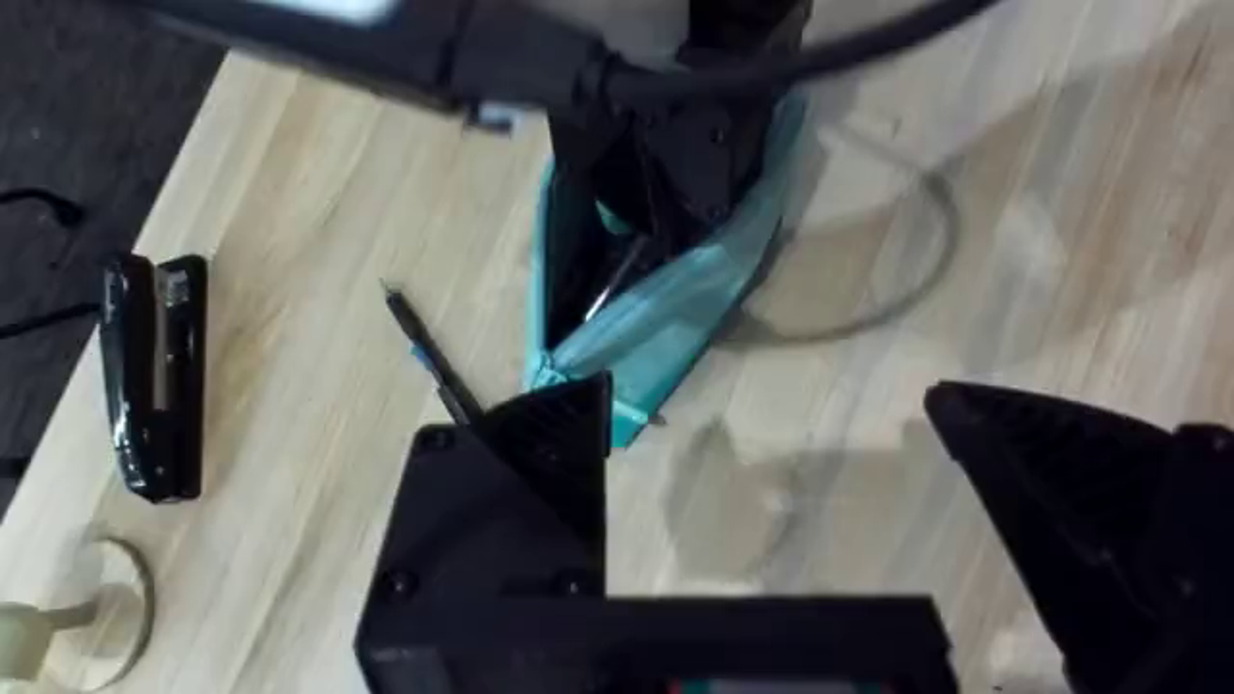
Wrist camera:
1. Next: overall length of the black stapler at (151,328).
Roughly 16.8 cm.
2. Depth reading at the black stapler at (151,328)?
Roughly 49.7 cm.
